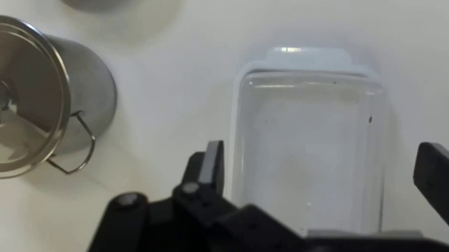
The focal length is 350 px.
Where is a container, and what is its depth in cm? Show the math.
Pixel: (32, 87)
Opposite edges: (31, 26), (31, 169)
Apparent size = 169 - 26 = 143 px
Real size ~ 8.4 cm
Distance = focal length * real size / apparent size = 350 * 8.4 / 143 = 20.6 cm
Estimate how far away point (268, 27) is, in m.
0.25
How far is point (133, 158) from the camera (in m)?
0.27
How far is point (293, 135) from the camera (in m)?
0.25
